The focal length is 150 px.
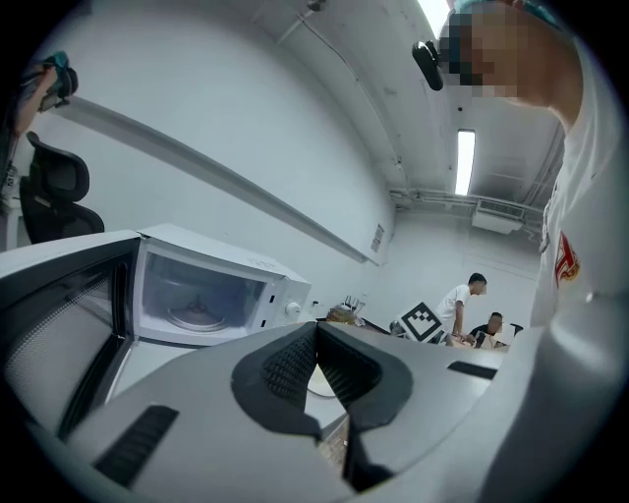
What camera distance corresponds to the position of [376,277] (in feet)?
11.711

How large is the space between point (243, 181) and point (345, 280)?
7.747ft

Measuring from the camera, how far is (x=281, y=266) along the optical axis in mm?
506

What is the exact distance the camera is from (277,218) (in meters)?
1.581

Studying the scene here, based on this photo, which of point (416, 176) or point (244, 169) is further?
point (416, 176)

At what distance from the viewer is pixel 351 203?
214.2 centimetres

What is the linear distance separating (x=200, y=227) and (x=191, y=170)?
0.488m

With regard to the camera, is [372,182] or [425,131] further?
[372,182]

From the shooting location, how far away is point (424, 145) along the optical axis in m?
1.745

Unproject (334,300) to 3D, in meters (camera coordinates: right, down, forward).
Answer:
(0.395, 0.942, 2.715)

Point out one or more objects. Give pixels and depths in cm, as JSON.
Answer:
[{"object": "microwave", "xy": [196, 304], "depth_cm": 38.2}]

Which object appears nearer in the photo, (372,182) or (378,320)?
(372,182)

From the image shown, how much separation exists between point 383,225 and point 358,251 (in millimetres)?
1047

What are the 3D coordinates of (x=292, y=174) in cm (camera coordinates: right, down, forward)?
(-21.5, -76.9, 138.6)

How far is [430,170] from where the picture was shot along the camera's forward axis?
212.2cm

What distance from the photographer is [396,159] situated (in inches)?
77.36

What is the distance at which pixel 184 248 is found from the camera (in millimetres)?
236

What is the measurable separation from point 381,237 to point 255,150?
294.4 cm
